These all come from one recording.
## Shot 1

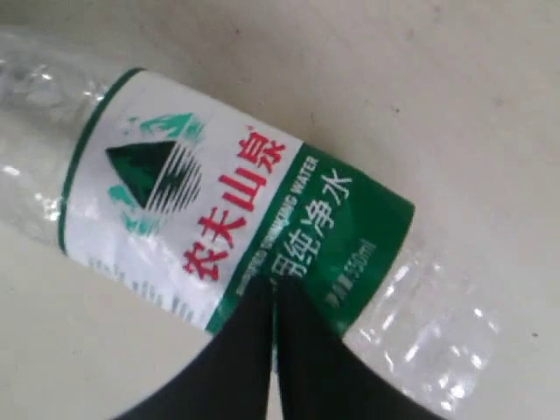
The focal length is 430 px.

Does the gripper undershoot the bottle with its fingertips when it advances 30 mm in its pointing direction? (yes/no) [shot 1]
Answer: No.
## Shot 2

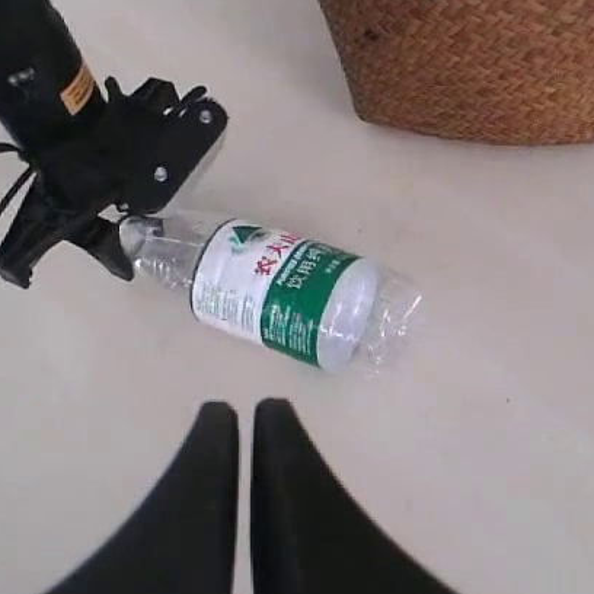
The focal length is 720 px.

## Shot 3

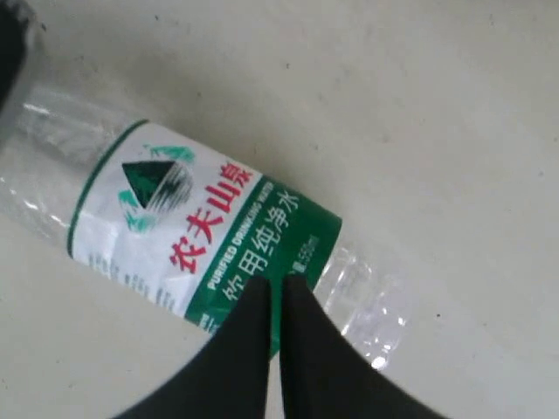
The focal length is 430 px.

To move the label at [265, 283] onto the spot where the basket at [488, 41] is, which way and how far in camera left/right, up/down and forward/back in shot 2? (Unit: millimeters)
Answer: Right by 114 mm / up by 125 mm / back by 17 mm.
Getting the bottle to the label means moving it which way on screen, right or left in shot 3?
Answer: Left.
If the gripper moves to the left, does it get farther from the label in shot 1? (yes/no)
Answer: No.
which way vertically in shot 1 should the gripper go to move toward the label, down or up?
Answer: Up.
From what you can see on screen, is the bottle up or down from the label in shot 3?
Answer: Down.
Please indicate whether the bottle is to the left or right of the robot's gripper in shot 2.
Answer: Right.
